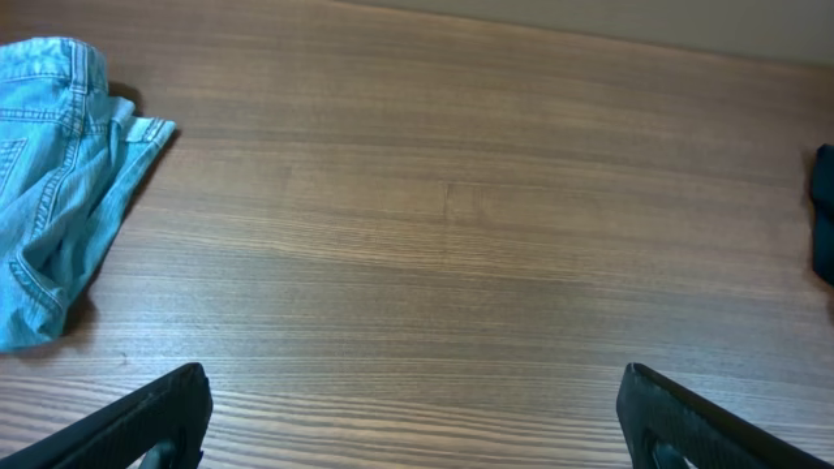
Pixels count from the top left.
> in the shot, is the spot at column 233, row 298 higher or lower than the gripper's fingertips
Higher.
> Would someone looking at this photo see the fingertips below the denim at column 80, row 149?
Yes.
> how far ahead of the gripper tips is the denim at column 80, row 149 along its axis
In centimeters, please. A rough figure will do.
31 centimeters.
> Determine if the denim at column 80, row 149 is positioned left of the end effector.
yes
